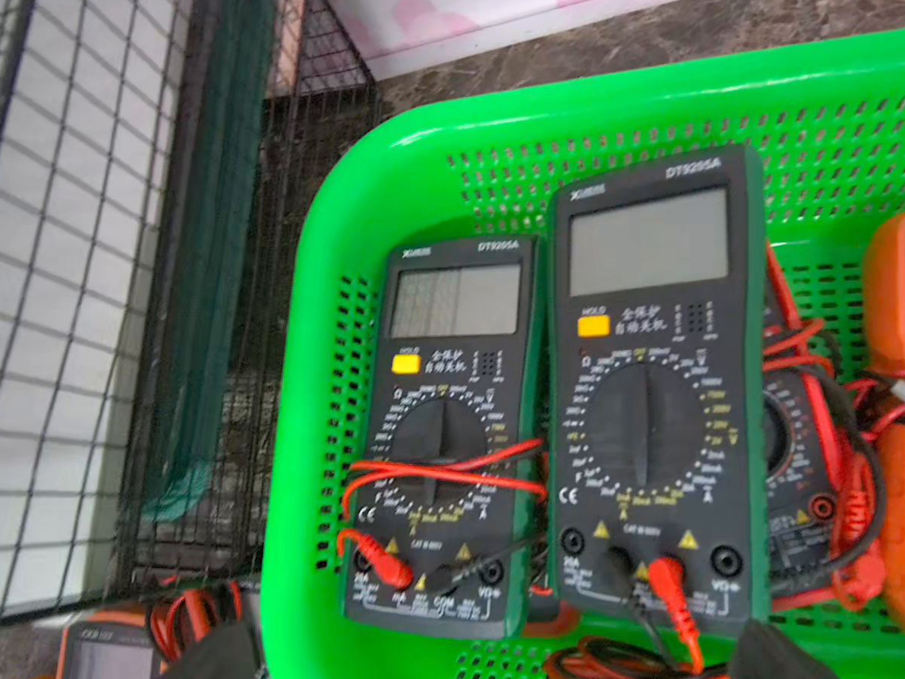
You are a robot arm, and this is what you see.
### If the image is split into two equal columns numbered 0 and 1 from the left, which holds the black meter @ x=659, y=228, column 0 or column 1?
Column 1.

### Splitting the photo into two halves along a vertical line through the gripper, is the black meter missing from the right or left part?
Left.

